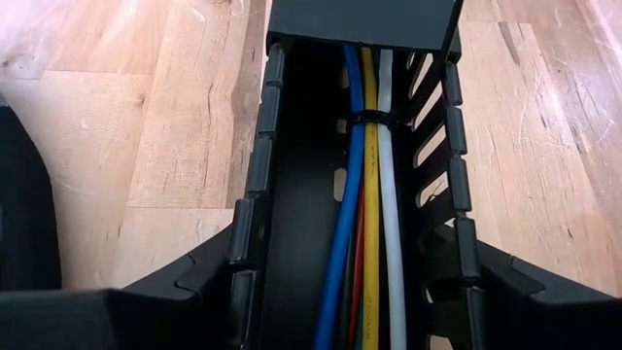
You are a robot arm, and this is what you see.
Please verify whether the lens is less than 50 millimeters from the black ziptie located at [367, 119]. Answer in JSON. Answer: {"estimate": false}
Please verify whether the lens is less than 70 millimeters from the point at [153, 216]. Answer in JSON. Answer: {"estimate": false}
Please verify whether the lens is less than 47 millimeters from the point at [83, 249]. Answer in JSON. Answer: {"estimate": false}
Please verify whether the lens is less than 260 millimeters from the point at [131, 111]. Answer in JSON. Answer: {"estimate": true}
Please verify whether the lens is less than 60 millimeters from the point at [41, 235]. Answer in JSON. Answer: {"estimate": false}
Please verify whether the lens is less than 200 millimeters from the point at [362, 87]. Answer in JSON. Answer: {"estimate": true}
